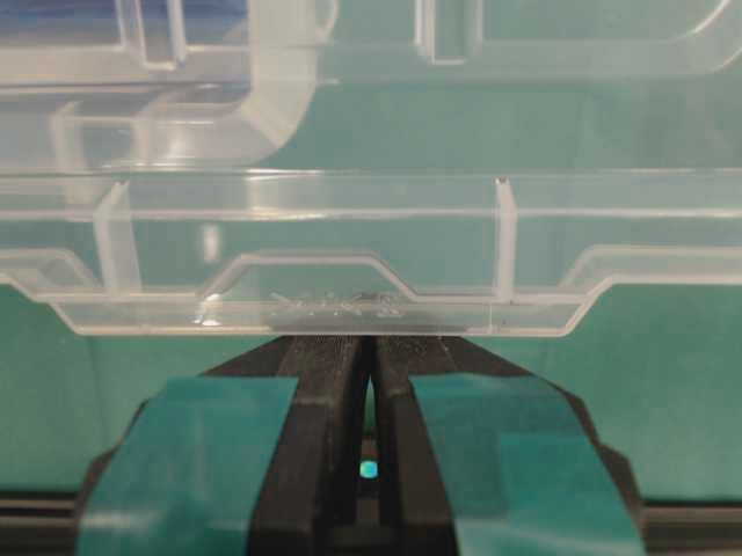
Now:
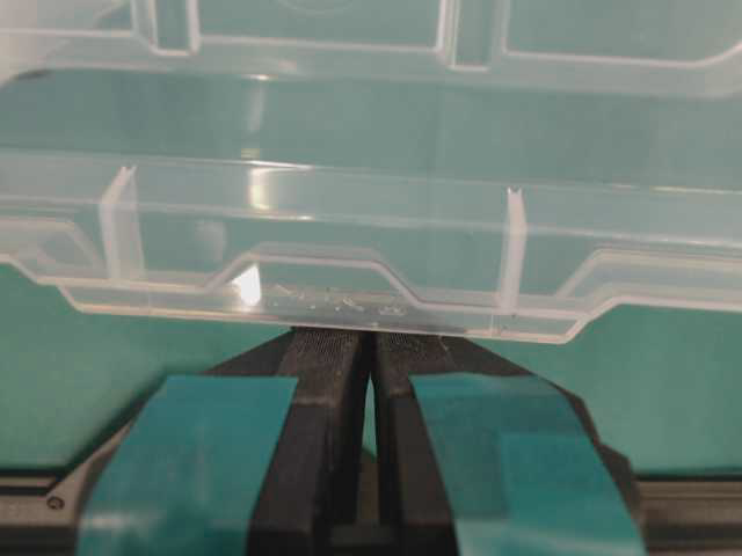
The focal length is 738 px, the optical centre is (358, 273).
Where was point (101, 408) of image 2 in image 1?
hidden
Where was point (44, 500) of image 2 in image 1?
hidden
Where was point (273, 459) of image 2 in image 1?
on the gripper
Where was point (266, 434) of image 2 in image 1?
on the gripper
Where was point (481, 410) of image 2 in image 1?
on the gripper
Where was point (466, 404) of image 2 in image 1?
on the gripper
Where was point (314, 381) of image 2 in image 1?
on the gripper
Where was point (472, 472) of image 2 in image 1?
on the gripper
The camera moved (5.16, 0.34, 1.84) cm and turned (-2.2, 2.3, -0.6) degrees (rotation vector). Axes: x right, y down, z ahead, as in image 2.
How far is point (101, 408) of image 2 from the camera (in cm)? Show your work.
Match in image 1: hidden, so can't triangulate
Estimated depth ≈ 39.0 cm
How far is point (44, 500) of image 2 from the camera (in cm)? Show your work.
Match in image 1: hidden, so can't triangulate
Estimated depth ≈ 40.5 cm
